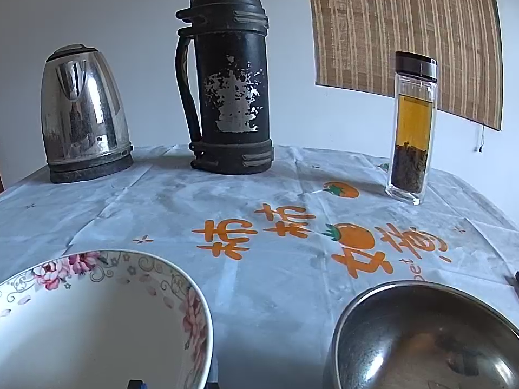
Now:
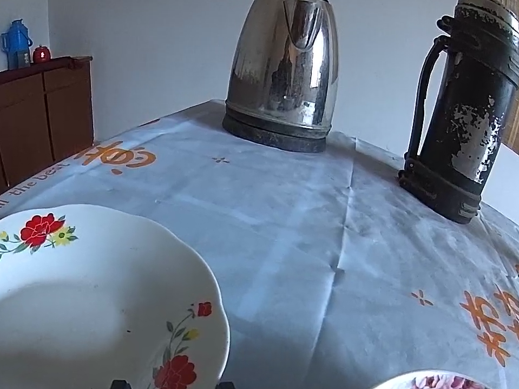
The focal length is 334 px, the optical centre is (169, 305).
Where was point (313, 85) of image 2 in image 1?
[99, 121]
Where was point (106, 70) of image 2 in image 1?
[5, 151]
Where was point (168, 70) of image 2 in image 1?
hidden
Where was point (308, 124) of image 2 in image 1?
[105, 152]
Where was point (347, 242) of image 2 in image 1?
[88, 226]
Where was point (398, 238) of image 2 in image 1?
[150, 208]
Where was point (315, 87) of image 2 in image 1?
[101, 122]
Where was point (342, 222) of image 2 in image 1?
[98, 214]
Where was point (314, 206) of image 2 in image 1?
[80, 213]
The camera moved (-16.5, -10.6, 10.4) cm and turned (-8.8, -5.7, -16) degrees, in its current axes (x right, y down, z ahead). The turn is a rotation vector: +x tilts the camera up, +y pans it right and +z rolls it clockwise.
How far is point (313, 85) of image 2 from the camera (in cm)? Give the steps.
In image 1: (99, 121)
Lens distortion: too large to triangulate
Depth ≈ 33.6 cm
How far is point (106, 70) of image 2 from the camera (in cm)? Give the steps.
In image 1: (5, 151)
Lens distortion: too large to triangulate
Depth ≈ 177.0 cm
